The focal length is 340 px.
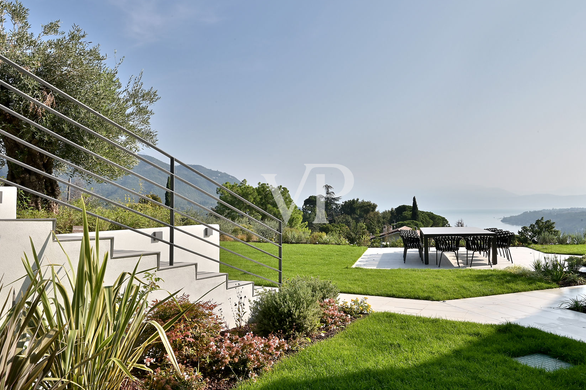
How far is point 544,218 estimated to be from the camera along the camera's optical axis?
51.9 feet

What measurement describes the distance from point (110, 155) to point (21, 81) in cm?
160

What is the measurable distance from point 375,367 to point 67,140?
319 centimetres

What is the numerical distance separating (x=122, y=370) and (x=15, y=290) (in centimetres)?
100

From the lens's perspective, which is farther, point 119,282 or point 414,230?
point 414,230

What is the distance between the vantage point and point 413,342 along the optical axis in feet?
12.4

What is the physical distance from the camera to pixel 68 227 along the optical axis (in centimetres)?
453

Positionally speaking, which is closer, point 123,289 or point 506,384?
point 506,384

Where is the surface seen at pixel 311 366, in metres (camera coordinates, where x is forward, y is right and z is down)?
(3.20, 0.18, 1.63)

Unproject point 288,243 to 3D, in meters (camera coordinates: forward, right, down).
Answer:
(15.75, -0.17, 2.25)

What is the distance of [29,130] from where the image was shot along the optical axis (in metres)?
5.44

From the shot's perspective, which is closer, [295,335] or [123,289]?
[123,289]

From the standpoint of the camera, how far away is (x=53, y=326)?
210cm

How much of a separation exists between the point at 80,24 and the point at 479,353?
7.63 meters

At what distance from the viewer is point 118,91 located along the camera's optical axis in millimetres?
6618

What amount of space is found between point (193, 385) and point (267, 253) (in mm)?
1958

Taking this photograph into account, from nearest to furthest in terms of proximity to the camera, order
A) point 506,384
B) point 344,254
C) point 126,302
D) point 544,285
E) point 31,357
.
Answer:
1. point 31,357
2. point 126,302
3. point 506,384
4. point 544,285
5. point 344,254

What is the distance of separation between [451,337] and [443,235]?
5.32m

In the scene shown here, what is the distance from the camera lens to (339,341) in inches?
151

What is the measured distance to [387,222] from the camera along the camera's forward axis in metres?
34.5

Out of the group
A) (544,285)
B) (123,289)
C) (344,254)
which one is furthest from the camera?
(344,254)

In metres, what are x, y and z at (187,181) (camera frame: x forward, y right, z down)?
(4.09, -1.24, -0.16)

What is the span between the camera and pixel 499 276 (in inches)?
290
